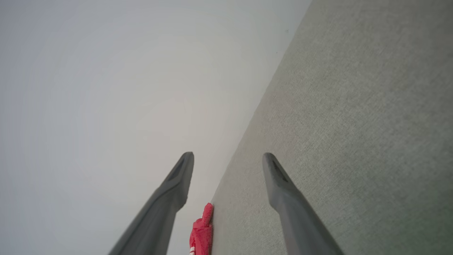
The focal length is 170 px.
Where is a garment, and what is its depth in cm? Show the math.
Location: (200, 241)
Edge pixels: (192, 228), (212, 229)
Apparent span = √((212 - 192)² + (229 - 228)²) = 20 px
Physical span ≈ 5.2 cm
Distance = focal length · physical span / apparent span = 170 · 5.2 / 20 = 44.2 cm
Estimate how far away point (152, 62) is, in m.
0.559
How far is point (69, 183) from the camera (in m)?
0.860
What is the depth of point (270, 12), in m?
0.483
